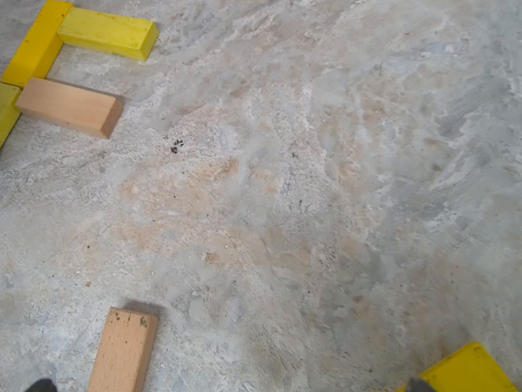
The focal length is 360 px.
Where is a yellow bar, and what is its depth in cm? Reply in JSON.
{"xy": [31, 63], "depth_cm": 31.9}
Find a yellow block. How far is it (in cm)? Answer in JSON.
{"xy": [102, 31], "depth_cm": 31.5}
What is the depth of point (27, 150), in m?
0.304
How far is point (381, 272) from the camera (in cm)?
21.5
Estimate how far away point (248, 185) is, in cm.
25.2
